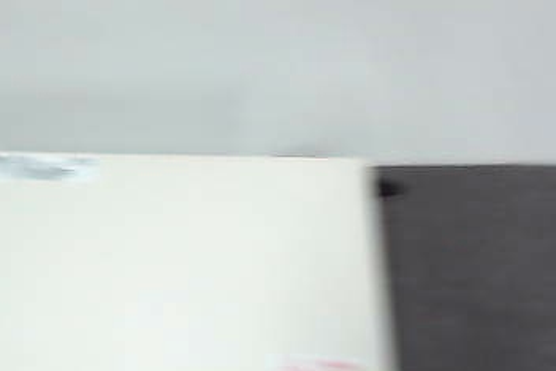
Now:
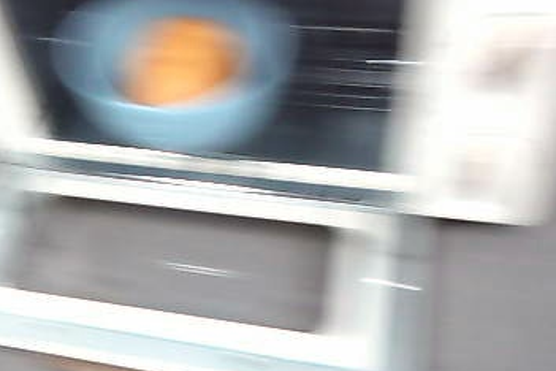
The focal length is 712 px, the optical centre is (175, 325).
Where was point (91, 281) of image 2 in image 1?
out of view
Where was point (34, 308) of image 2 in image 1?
out of view
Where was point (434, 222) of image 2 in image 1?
out of view
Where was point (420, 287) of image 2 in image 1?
out of view
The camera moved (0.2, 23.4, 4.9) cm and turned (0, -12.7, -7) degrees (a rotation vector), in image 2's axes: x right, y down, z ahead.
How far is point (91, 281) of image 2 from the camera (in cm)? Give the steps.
Match in image 1: out of view, so can't triangulate
Depth by eye: about 49.7 cm
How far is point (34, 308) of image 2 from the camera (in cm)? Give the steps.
Match in image 1: out of view, so can't triangulate
Depth by eye: about 48.7 cm
